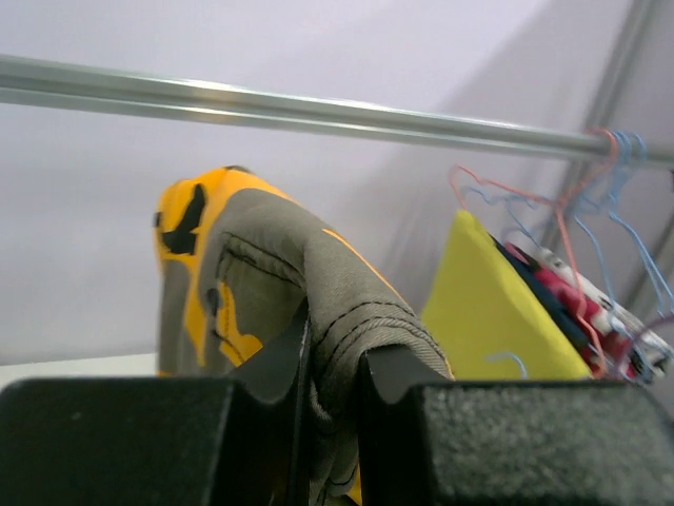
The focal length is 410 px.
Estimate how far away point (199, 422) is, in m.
0.034
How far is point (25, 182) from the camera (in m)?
0.581
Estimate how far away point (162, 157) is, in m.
0.625
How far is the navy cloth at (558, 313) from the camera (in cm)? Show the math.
True span ≈ 16.8 cm
Edge pixels: (514, 256), (584, 346)
Apparent span = √((584 - 514)² + (346 - 256)²) = 114 px
Distance = focal length · true span / apparent span = 410 · 16.8 / 114 = 60.4 cm
